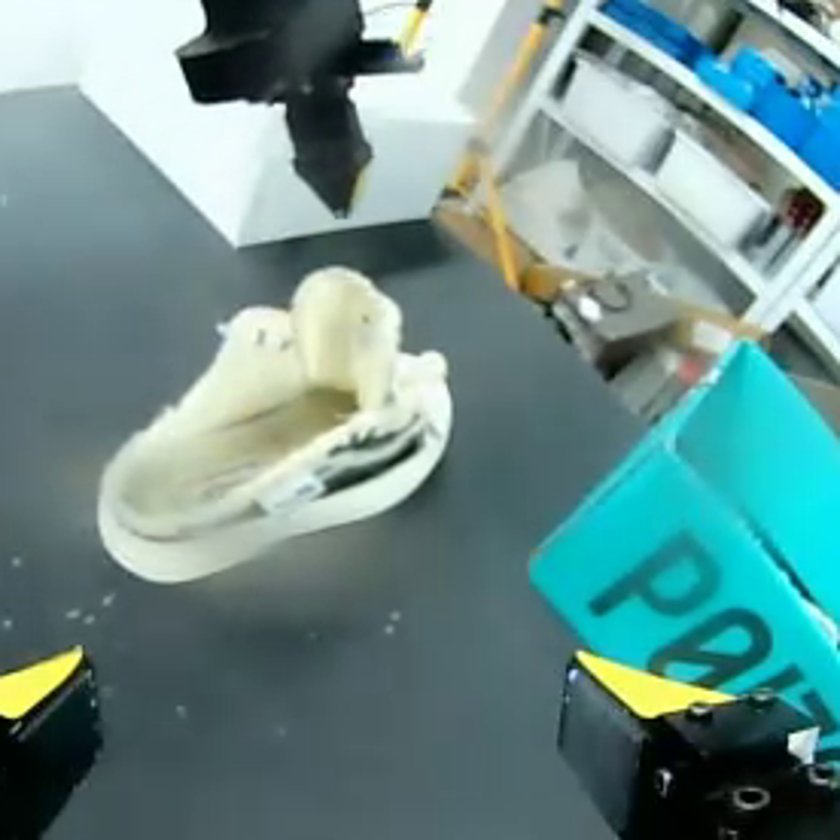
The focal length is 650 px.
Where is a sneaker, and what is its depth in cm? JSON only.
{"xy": [318, 467], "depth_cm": 35.6}
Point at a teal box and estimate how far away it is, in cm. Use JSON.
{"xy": [738, 528], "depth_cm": 31.7}
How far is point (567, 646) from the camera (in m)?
0.417
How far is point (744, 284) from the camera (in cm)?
199.8
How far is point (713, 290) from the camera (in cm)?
209.7
